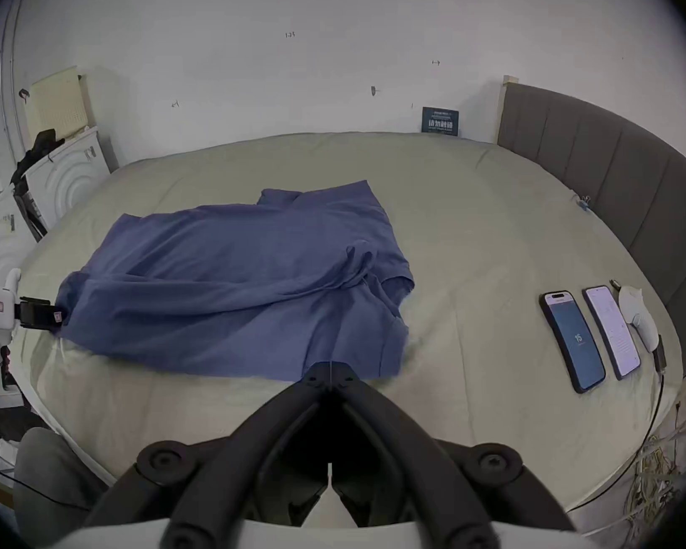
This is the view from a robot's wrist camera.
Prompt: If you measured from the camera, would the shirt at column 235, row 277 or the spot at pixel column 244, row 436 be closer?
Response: The spot at pixel column 244, row 436.

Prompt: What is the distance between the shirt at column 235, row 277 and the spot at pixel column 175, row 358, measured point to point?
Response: 13.1cm.

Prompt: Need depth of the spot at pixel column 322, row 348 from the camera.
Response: 22.4cm.

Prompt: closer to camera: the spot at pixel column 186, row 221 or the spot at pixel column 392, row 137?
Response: The spot at pixel column 186, row 221.

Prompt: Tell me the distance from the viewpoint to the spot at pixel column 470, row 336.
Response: 23.6cm.

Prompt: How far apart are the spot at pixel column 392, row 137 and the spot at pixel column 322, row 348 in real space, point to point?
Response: 84.7cm.

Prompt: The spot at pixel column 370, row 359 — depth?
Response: 21.7cm.

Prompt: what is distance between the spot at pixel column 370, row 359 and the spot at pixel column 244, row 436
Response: 17.4cm.

